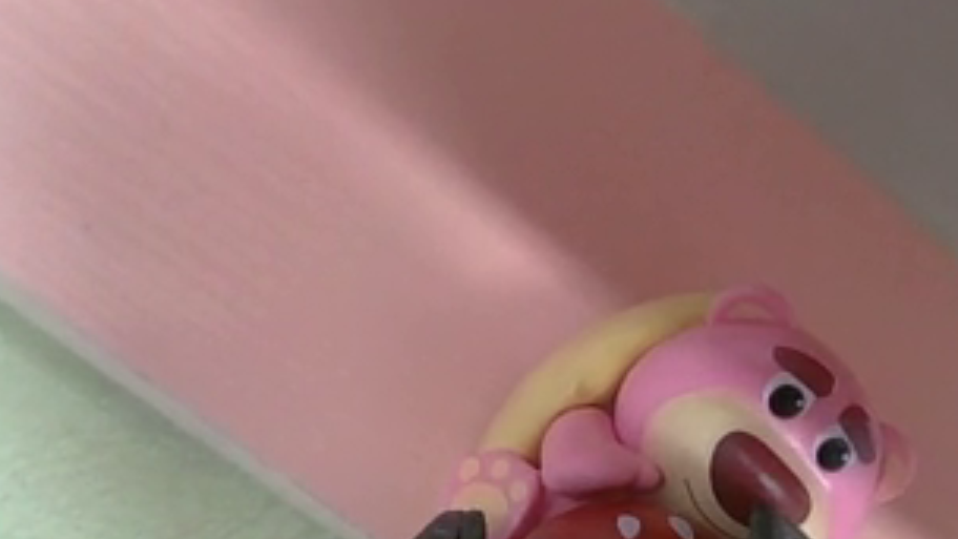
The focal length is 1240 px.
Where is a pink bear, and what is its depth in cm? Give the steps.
Location: (698, 401)
Endpoints: (494, 427), (875, 417)
Apparent size = √((875 - 494)² + (427 - 417)²) = 381 px
Real size ≈ 5.0 cm
Distance = focal length × real size / apparent size = 1240 × 5.0 / 381 = 16.3 cm
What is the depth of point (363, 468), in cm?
18.1
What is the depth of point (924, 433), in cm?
21.8
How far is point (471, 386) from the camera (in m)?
0.188
